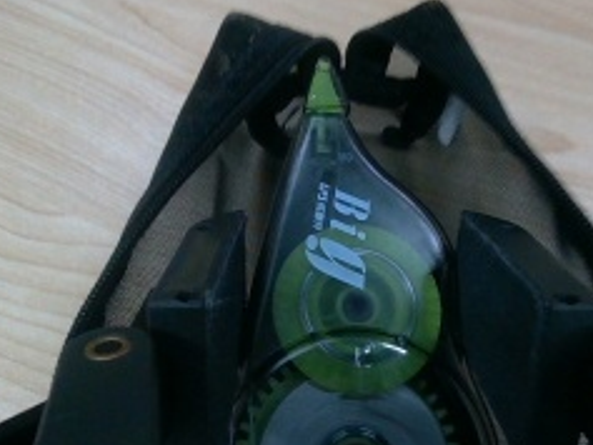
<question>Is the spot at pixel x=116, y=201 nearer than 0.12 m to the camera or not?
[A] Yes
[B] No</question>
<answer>[B] No</answer>
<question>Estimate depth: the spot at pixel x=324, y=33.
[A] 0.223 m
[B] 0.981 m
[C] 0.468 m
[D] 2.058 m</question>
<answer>[A] 0.223 m</answer>
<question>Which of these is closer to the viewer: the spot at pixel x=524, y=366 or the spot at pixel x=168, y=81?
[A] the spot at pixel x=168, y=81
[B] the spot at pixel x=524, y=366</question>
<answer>[B] the spot at pixel x=524, y=366</answer>
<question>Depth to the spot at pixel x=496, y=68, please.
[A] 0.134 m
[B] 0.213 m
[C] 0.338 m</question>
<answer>[B] 0.213 m</answer>
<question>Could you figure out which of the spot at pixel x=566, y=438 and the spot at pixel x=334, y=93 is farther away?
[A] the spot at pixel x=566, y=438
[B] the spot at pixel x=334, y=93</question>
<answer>[B] the spot at pixel x=334, y=93</answer>
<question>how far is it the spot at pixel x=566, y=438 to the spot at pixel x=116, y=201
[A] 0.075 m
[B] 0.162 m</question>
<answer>[B] 0.162 m</answer>
